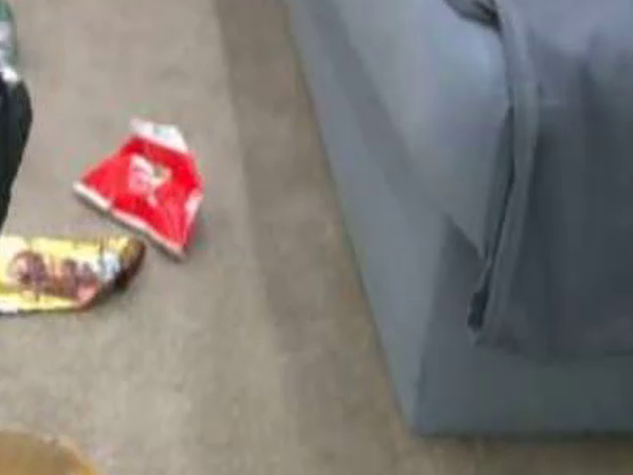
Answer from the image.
### How much distance lies between the surface at (63, 42) and the surface at (41, 367), point to point (millimeters)?
578 millimetres

### What is the distance between the camera and the surface at (182, 94) (millimeters)?
1109 millimetres

### Measure the straight-line distance from the surface at (250, 300) to the sofa located at (530, 63). Answer in millimeters.
397 millimetres

### Along the viewing direction, how far away is the surface at (63, 42) (millimeters)?
1171 millimetres

### Please tell me whether the sofa located at (530, 63) or the surface at (250, 300) is farther from the camera.
The surface at (250, 300)

### Find the distance between the surface at (607, 80) and the camera. Answer in millimeters.
518 millimetres

